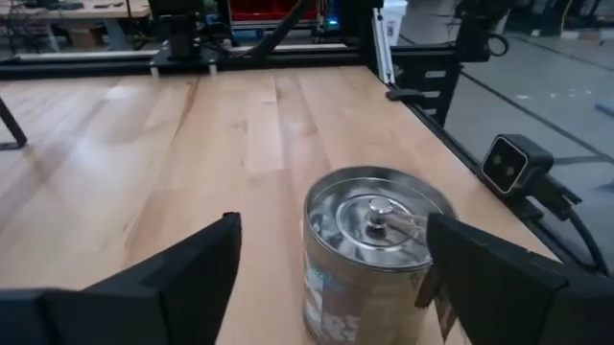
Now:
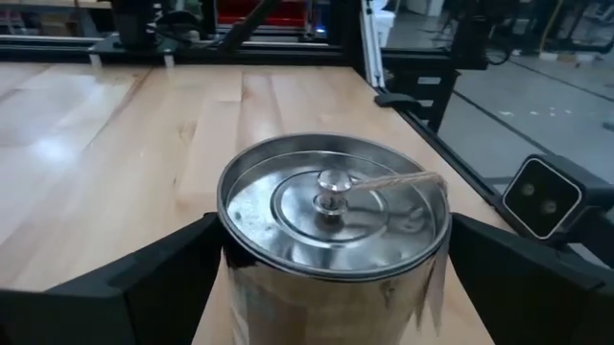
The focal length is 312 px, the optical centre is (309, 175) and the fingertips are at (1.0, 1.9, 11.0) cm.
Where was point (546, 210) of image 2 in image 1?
[507, 173]
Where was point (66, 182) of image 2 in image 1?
[168, 167]
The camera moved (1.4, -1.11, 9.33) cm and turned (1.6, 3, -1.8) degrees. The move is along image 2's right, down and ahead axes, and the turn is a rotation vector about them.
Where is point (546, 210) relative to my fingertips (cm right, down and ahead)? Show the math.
Match in image 1: (507, 173)
Lens distortion: small
With the camera's turn undone = (507, 173) rotated by (-1.6, -3, 1.8) degrees = (485, 187)
Parallax in x = 485 − 546 = -61 px
Pixels from centre = 485 − 309 = 176 px
Depth = (focal length × move right − pixels from centre × move ahead) ÷ parallax = (312 × 1.4 − 176 × 9.33) ÷ (-61) = (436.8 − 1642.08) ÷ (-61) = -1205.28 ÷ (-61) = 19.8 cm
Right of the camera ≈ 15.3 cm
Down from the camera ≈ 2.2 cm
From the fingertips = (right, down, depth) − fingertips = (15.3, 2.2, 19.8) − (1.0, 1.9, 11.0) = (14.3, 0.3, 8.8) cm
Between the fingers? no
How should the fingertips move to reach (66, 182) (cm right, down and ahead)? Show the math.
Match in image 1: (168, 167)
Lens distortion: small
With the camera's turn undone = (168, 167) rotated by (-1.6, -3, 1.8) degrees = (148, 171)
Parallax in x = 148 − 66 = 82 px
Pixels from centre = 148 − 309 = -161 px
Depth = (focal length × move right − pixels from centre × move ahead) ÷ parallax = (312 × 1.4 − (-161) × 9.33) ÷ 82 = (436.8 − (-1502.13)) ÷ 82 = 1938.93 ÷ 82 = 23.6 cm
Right of the camera ≈ -18.6 cm
Down from the camera ≈ 0.5 cm
From the fingertips = (right, down, depth) − fingertips = (-18.6, 0.5, 23.6) − (1.0, 1.9, 11.0) = (-19.6, -1.4, 12.6) cm
Between the fingers? no
